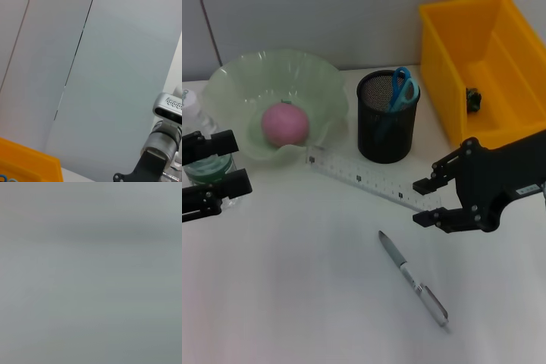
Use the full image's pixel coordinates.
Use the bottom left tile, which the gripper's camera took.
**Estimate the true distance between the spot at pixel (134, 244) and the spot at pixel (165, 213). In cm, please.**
6.9 cm

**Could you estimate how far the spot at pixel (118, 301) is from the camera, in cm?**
48.0 cm

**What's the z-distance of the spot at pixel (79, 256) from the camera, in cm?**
53.2 cm

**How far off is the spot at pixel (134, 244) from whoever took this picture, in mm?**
548 mm

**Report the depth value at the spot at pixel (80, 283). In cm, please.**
50.0 cm

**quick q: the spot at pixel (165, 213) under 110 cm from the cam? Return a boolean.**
True

